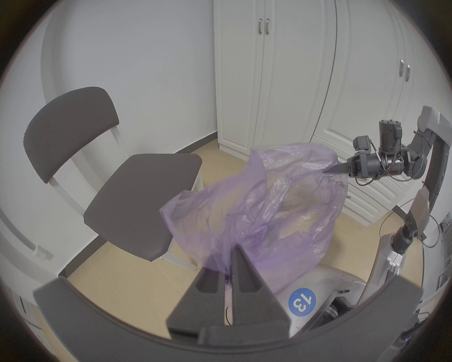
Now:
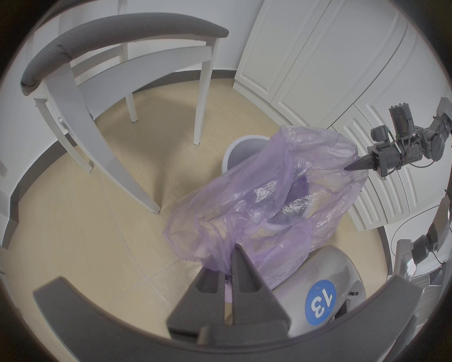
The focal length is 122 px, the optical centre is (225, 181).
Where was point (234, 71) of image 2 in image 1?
[216, 132]
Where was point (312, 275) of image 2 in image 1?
[292, 286]
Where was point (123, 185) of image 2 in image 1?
[180, 264]
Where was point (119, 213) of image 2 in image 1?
[170, 275]
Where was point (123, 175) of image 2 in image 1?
[180, 261]
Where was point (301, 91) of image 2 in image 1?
[270, 141]
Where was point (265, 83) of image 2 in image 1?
[242, 142]
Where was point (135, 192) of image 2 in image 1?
[185, 264]
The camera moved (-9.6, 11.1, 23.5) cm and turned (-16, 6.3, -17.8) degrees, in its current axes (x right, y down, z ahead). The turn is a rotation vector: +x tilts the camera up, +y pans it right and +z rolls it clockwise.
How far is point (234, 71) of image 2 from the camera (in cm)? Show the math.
Match in image 1: (216, 132)
Lens distortion: too large to triangulate
Depth by eye ≈ 96.6 cm
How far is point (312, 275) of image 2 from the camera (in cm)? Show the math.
Match in image 1: (292, 286)
Lens distortion: too large to triangulate
Depth by eye ≈ 18.1 cm
